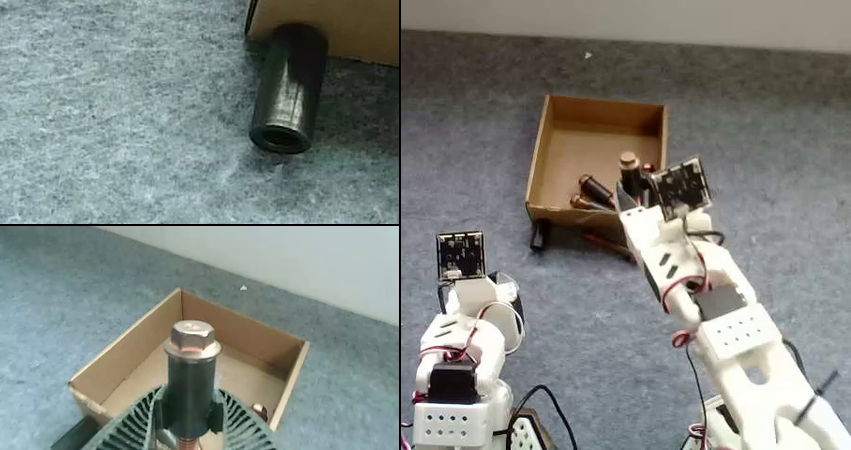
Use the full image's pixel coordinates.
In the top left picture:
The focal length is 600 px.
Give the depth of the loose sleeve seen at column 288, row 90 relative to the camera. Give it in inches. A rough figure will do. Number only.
7
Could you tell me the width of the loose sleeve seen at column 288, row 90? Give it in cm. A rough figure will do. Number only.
2
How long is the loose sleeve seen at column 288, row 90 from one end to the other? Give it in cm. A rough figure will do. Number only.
4
